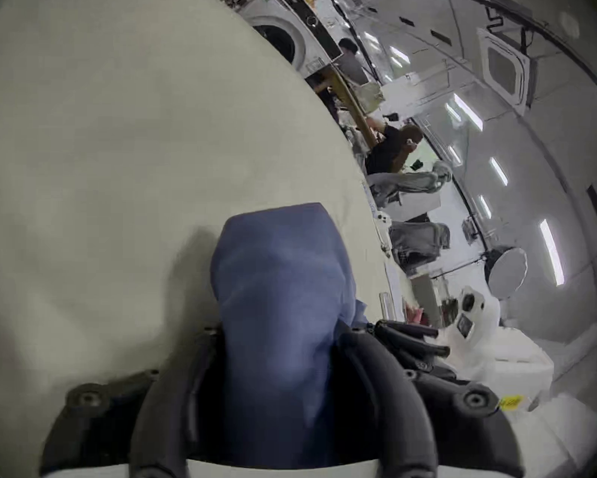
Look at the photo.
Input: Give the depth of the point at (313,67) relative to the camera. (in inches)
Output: 40.0 in
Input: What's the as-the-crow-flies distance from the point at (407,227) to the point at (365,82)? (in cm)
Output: 127.9 cm
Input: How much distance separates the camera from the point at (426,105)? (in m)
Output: 5.110 m
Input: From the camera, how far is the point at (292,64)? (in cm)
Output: 98.8 cm
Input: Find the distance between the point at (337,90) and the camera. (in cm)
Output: 120.2 cm
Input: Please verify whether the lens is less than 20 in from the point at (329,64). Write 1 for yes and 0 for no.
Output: 0
